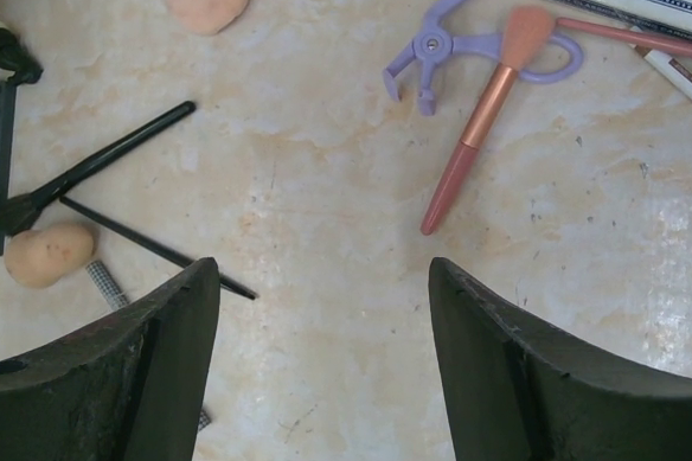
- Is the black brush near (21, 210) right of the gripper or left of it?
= left
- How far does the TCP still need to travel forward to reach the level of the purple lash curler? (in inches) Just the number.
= 5.2
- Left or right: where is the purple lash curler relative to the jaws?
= right
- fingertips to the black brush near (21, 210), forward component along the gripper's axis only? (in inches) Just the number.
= 5.6
